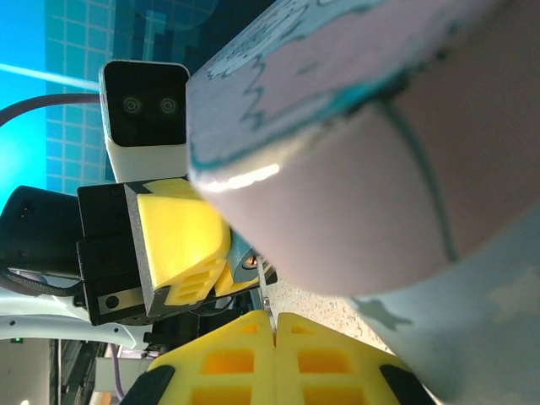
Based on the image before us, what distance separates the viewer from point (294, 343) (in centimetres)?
7.2

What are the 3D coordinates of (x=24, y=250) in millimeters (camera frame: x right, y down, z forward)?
(-150, 27, 199)

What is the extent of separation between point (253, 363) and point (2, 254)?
201 millimetres

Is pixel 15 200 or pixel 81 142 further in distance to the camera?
pixel 81 142

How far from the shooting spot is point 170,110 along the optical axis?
0.572 ft

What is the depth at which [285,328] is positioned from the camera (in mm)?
79

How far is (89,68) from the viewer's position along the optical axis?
61.1cm

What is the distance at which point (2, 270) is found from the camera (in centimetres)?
19.9

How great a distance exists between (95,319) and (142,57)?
0.594 metres

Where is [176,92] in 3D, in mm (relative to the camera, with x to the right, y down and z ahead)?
(-50, -60, 174)

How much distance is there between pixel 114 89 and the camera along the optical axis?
0.162 m

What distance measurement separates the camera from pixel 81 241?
0.507 ft

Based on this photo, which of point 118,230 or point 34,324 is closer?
point 118,230

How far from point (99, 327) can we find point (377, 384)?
0.434 m

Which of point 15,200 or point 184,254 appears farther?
point 15,200

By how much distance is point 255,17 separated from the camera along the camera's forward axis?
2.060ft

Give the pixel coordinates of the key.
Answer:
[267, 308]

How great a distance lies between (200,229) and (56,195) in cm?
17.1
